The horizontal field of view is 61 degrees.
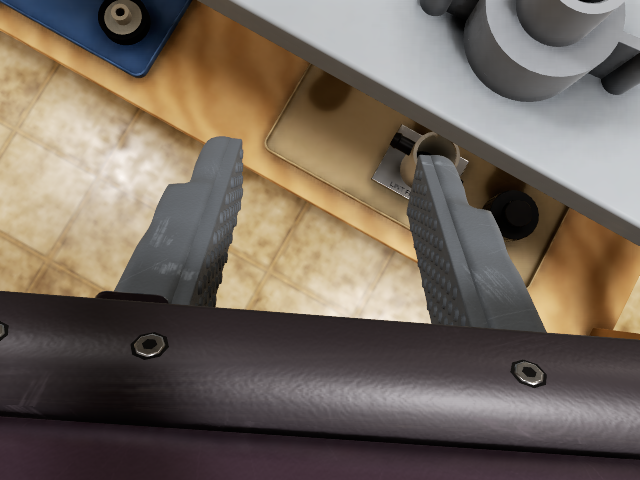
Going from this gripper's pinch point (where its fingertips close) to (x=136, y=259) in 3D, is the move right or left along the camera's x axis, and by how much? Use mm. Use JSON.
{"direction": "left", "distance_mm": 38}

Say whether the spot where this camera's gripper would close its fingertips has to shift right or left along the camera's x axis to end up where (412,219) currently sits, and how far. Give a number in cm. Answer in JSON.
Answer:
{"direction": "right", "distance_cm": 2.5}

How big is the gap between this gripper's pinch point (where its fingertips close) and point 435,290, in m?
0.054

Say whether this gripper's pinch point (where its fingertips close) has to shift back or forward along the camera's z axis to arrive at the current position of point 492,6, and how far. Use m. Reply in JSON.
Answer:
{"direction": "forward", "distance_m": 0.103}

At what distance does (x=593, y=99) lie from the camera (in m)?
0.302

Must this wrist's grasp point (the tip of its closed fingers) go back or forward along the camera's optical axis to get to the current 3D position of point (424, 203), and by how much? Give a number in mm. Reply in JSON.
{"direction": "back", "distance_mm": 21}

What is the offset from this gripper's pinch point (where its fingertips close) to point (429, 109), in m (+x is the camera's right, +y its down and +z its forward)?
(0.058, -0.053, 0.136)

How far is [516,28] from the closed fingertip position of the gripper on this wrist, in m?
0.162

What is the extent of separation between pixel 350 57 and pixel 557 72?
0.348 feet

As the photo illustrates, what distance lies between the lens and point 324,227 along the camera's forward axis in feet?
3.460

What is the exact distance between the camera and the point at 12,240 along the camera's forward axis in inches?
40.48

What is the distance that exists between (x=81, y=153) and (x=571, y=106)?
96.2cm

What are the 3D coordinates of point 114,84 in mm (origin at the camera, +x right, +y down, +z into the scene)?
(-317, -240, 840)

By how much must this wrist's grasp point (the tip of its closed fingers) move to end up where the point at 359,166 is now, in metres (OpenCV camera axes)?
(0.059, -0.094, 0.677)

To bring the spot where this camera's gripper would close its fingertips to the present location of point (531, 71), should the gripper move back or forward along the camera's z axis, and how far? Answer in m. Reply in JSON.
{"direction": "forward", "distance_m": 0.102}

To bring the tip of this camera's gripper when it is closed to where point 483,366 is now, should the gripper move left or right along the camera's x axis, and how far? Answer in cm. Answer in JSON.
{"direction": "right", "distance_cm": 2.0}

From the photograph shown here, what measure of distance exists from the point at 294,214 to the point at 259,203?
7.1cm

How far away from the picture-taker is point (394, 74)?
298 millimetres

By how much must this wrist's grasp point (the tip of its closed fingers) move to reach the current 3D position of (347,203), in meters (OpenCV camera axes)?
(0.040, -0.037, 0.675)

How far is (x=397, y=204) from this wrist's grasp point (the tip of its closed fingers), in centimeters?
68.5
